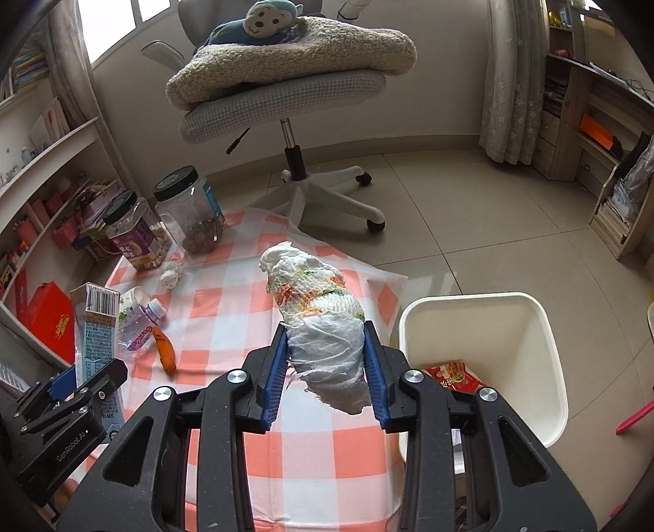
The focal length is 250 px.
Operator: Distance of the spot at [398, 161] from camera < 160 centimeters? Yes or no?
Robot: yes
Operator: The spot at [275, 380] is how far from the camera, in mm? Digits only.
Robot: 83
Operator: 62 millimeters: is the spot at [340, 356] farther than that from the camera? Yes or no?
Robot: yes
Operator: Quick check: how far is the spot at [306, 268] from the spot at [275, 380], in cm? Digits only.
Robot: 5.6
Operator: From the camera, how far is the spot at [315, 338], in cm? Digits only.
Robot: 10.1
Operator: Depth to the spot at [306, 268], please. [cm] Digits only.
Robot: 12.1
